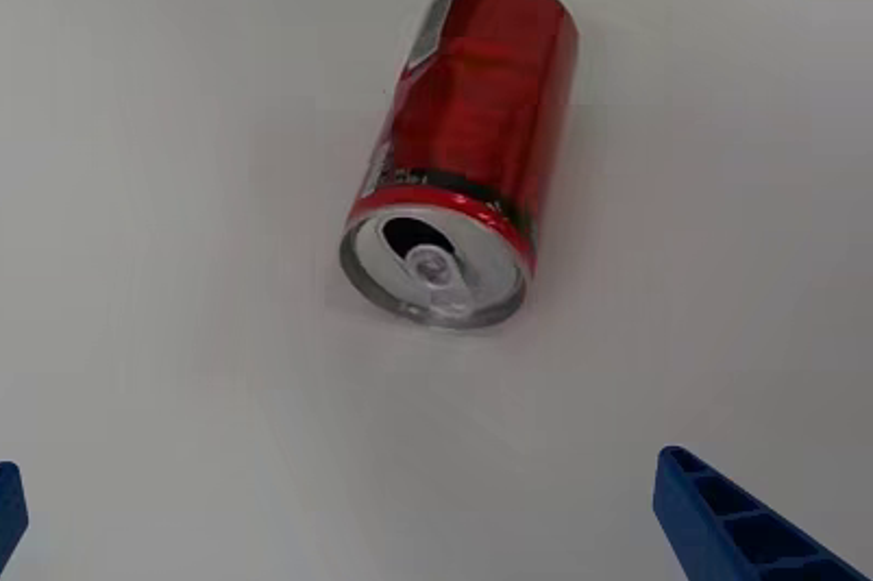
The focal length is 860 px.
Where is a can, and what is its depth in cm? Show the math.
Position in the image: (464, 127)
Edges: (382, 129), (550, 171)
Size in the image = sqrt((550 - 382)**2 + (171 - 129)**2) = 173 px
Actual size ~ 4.8 cm
Distance = focal length * actual size / size in the image = 860 * 4.8 / 173 = 23.9 cm
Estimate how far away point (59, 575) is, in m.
0.215
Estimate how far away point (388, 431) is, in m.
0.228
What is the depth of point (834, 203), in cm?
25.3
